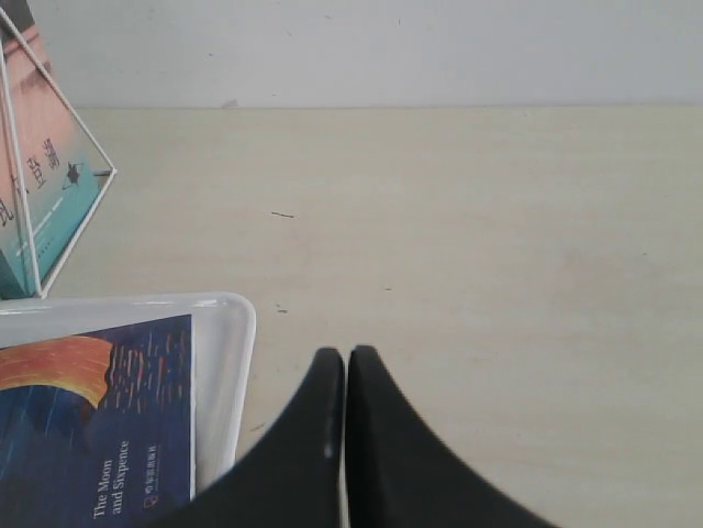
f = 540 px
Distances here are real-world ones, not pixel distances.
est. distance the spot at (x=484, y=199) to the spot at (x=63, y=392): 36 cm.
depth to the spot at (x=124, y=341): 35 cm.
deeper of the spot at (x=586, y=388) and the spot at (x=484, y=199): The spot at (x=484, y=199).
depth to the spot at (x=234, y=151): 58 cm.
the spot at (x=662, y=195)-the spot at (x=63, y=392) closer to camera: The spot at (x=63, y=392).
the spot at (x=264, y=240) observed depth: 45 cm.
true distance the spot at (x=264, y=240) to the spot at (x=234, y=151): 17 cm.
